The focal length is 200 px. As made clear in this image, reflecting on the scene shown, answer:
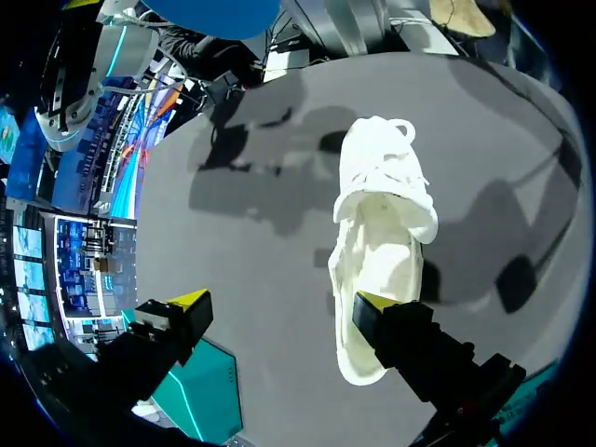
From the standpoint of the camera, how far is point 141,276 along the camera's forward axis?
59.8 cm

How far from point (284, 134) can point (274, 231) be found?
17.1cm

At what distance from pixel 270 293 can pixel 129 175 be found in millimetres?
2328

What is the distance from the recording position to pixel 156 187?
570 mm

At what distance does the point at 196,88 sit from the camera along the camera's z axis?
79.32 inches

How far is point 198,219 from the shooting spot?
414mm

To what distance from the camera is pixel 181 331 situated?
0.063 metres

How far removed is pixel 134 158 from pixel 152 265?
1942mm

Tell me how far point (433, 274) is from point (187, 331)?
257 millimetres

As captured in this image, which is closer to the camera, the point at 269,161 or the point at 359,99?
the point at 359,99

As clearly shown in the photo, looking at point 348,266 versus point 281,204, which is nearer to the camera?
point 348,266

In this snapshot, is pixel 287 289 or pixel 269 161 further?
pixel 269 161

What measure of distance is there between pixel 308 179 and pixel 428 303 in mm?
247

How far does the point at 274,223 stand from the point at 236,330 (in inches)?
8.74

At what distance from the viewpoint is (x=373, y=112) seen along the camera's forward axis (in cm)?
25.1

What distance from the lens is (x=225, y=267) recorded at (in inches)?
14.04

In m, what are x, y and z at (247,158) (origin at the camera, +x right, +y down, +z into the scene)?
(-0.085, -0.124, 0.359)

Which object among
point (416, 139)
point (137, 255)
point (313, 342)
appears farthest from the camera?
point (137, 255)

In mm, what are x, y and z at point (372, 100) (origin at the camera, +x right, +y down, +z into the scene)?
(129, -198, 253)

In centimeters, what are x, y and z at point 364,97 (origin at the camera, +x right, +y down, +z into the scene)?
(11.9, -20.6, 25.9)

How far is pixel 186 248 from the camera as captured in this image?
430 mm

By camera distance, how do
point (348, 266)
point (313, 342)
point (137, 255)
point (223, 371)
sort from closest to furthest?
point (348, 266) → point (313, 342) → point (223, 371) → point (137, 255)

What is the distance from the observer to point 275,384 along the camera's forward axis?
0.913ft
